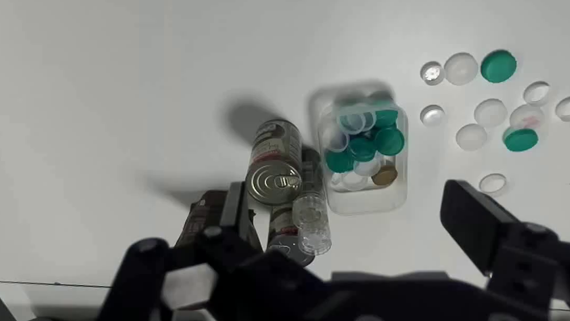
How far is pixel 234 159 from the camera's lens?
0.575m

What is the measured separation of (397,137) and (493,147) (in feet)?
0.549

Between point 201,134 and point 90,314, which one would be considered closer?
point 201,134

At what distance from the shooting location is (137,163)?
1.927 ft

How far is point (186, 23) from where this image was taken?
0.454 metres

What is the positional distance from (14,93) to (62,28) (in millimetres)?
144

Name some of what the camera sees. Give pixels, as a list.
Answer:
- clear bowl (364,205)

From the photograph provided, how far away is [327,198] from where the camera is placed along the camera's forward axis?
0.597 metres

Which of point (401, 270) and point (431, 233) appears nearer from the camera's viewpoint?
point (431, 233)

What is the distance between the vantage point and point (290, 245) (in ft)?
1.707

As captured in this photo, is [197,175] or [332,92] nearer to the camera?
[332,92]

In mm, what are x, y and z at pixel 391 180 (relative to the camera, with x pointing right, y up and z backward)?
(165, -30, -560)

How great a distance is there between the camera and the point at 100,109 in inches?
20.89

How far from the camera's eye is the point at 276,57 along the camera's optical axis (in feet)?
1.562

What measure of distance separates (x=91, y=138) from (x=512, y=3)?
0.613 metres

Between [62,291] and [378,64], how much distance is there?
2.736 feet

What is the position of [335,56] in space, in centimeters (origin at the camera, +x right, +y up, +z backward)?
(6.6, 13.8, -47.2)

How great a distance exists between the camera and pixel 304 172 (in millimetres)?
509
